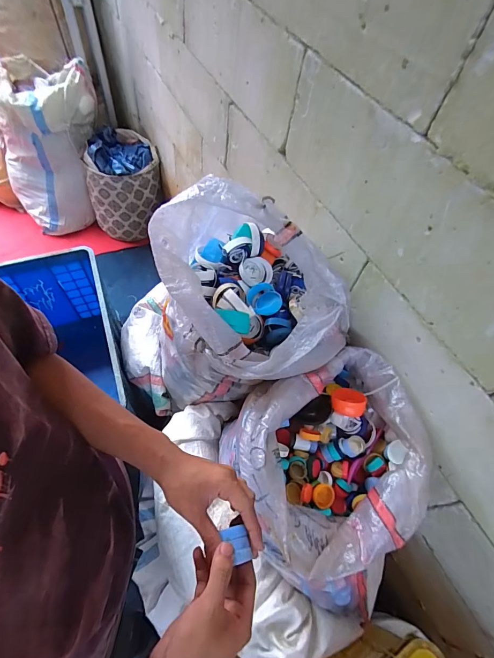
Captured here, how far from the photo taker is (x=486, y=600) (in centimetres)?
65.2

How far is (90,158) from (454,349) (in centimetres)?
181.1

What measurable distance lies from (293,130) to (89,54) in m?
1.757

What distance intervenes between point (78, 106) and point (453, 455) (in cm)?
196.3

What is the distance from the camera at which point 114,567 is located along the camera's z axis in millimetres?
410

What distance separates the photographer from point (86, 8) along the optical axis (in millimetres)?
1589

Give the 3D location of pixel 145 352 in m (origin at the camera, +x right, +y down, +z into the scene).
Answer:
(-0.314, 0.072, 1.038)

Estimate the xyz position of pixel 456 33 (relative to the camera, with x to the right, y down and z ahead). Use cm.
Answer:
(22.6, -32.3, 38.4)

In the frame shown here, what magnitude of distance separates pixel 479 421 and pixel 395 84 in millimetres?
496

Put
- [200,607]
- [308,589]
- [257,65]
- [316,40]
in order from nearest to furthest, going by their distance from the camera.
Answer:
[200,607], [316,40], [308,589], [257,65]

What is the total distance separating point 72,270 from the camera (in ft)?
3.798

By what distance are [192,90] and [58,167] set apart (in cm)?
101.2

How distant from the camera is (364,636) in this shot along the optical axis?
713mm

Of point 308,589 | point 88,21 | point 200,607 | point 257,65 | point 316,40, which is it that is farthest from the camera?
point 88,21

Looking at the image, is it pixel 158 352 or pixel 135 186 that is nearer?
pixel 158 352

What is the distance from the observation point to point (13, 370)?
0.998 feet

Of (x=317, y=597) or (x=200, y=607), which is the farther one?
(x=317, y=597)

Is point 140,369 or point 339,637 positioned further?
point 140,369

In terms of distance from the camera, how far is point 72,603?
323mm

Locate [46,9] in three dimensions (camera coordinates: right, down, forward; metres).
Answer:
(-1.014, -1.610, 1.693)

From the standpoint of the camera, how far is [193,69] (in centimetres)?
107.8

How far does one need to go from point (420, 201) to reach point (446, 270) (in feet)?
0.333

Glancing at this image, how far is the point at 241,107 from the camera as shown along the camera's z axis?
857mm
